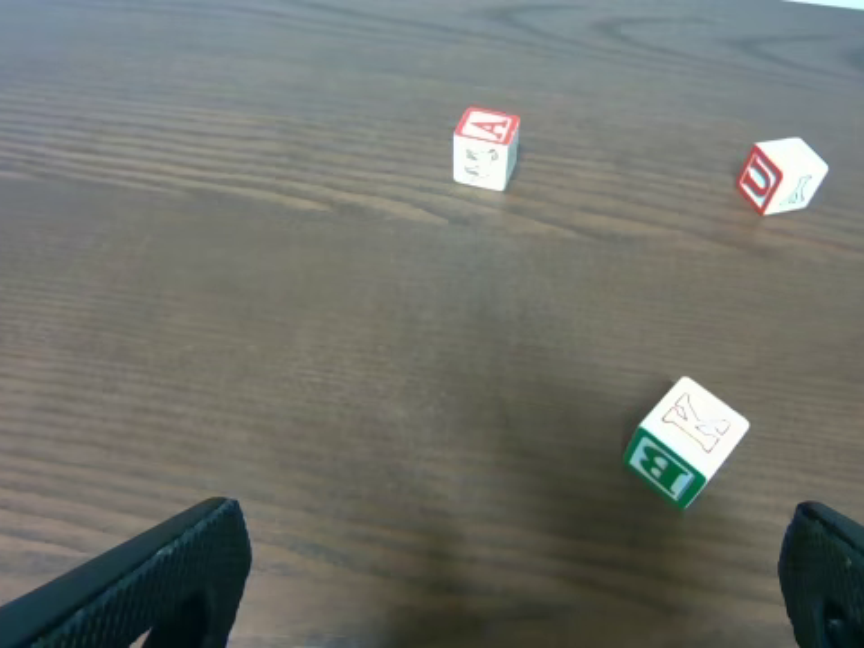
1. is the white-and-red block at pixel column 783, row 171 on the gripper's right side
Options: Yes | No
Yes
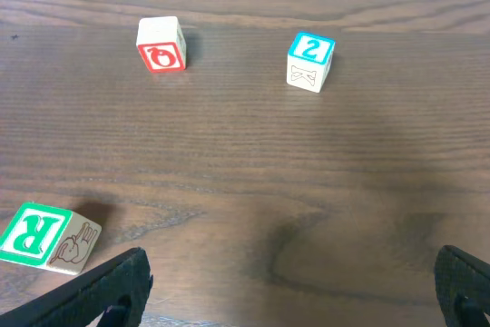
2. is the white-green block on the gripper's right side
Options: Yes | No
No
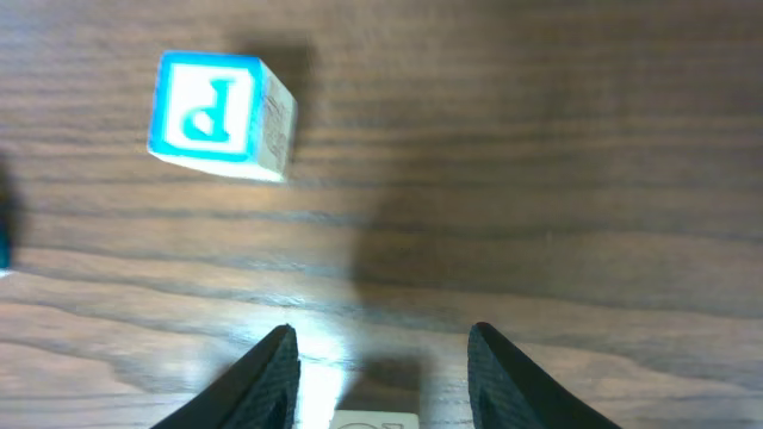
3. is the blue-edged block at pixel column 223, row 119 on the gripper's right side
Options: No | Yes
No
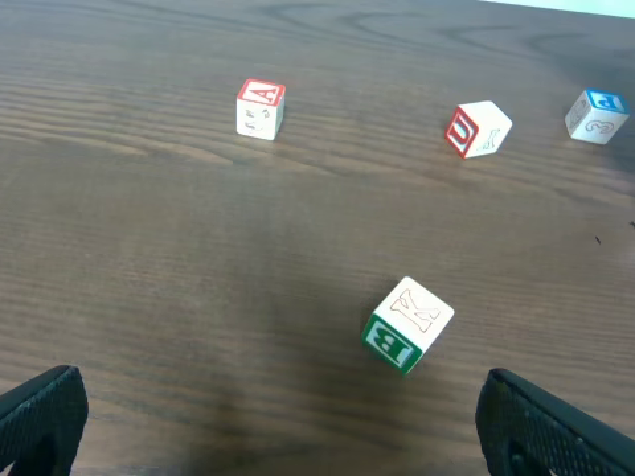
4. is the white-and-red block at pixel column 479, row 126 on the gripper's right side
Options: No | Yes
Yes
